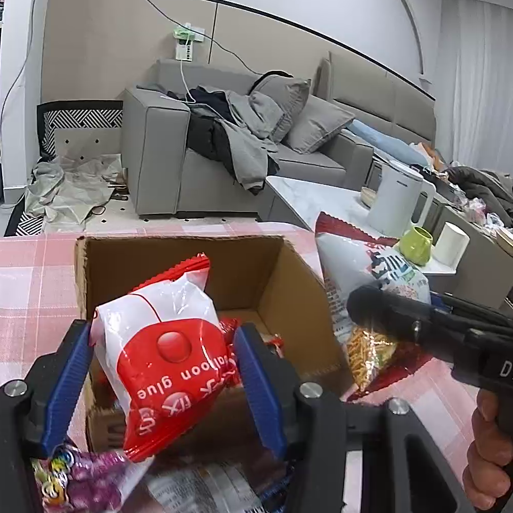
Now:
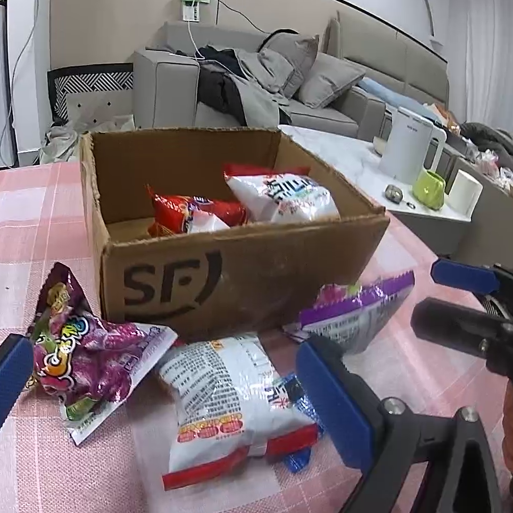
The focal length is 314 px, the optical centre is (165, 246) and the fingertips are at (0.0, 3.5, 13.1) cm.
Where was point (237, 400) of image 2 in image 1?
out of view
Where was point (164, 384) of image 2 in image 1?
[156, 500]
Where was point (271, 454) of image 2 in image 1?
out of view
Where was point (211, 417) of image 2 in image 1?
out of view
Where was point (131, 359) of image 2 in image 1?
[116, 476]
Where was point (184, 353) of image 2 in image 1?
[175, 479]
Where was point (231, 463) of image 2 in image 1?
out of view
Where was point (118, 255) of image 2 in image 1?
[101, 418]
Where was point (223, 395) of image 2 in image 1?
out of view
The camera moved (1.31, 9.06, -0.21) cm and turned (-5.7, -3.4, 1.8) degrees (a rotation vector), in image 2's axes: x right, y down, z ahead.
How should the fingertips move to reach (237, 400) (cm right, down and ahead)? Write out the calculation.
In image 1: out of view, so can't triangulate
Depth ~ 18.4 cm
Right of the camera ~ 4.7 cm
Down from the camera ~ 10.1 cm
Offset = (right, down, depth) - fingertips = (4.7, 10.1, 18.4) - (0.0, 3.5, 13.1) = (4.7, 6.6, 5.3) cm
Between the fingers? no
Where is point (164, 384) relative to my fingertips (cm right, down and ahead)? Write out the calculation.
In image 1: (156, 500)
Lens distortion: too large to triangulate
Depth ~ 22.4 cm
Right of the camera ~ -0.1 cm
Down from the camera ~ 10.6 cm
Offset = (right, down, depth) - fingertips = (-0.1, 10.6, 22.4) - (0.0, 3.5, 13.1) = (-0.1, 7.1, 9.3) cm
Between the fingers? no
